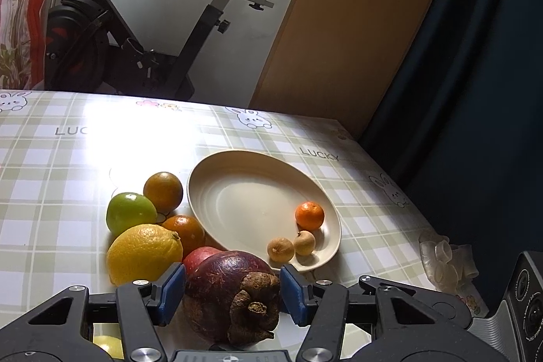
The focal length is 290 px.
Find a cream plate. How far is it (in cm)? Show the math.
Position in the image: (244, 196)
Edges: (189, 177), (339, 242)
Apparent size = sqrt((339 - 189)^2 + (242 - 177)^2) = 163 px
Actual size: about 19.4 cm
Depth = focal length * actual size / apparent size = 290 * 19.4 / 163 = 34.5 cm
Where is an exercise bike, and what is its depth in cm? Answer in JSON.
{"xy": [80, 54], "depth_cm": 99.0}
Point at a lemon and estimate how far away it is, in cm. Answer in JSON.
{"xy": [143, 253], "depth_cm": 20.7}
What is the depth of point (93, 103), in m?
0.433
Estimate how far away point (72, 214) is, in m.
0.272
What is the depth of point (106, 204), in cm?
29.6
